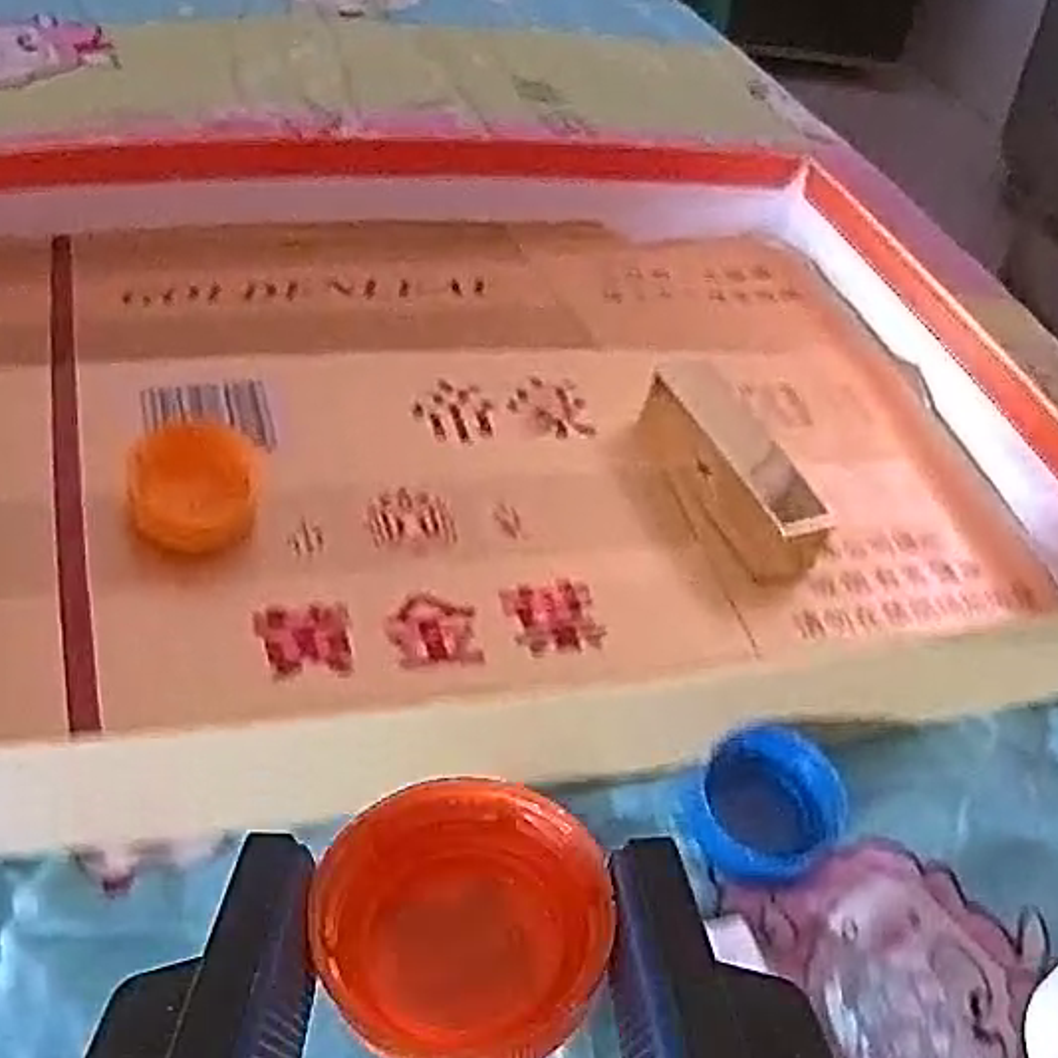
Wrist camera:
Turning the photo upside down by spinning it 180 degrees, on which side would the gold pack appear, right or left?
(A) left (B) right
(A)
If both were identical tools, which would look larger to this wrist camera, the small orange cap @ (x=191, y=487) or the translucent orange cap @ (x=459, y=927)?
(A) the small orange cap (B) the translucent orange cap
(B)
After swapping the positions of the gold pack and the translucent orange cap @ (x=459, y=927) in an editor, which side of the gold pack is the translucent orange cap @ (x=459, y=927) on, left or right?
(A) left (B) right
(B)
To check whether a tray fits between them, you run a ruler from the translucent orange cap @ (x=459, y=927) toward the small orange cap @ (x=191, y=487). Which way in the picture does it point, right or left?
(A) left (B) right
(A)
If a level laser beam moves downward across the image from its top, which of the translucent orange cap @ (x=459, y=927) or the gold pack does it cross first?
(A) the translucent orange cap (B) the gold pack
(B)
